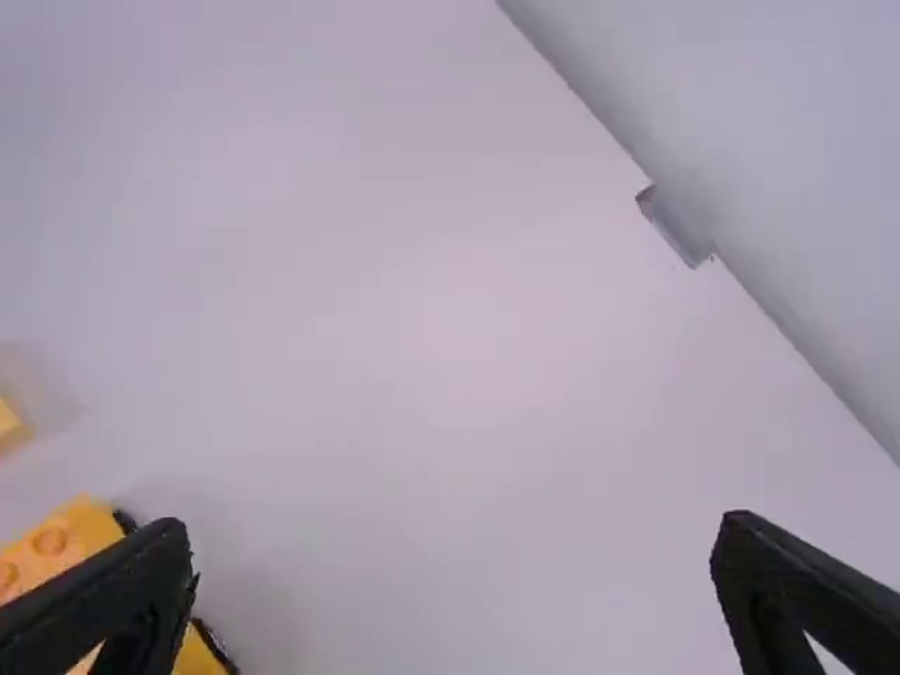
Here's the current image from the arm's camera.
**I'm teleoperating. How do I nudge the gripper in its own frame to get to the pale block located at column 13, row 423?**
left 15.8 cm / down 3.8 cm / forward 9.2 cm

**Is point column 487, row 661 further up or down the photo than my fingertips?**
down

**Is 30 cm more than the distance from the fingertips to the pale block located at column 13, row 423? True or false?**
true

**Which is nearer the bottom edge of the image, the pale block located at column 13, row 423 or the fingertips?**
the fingertips

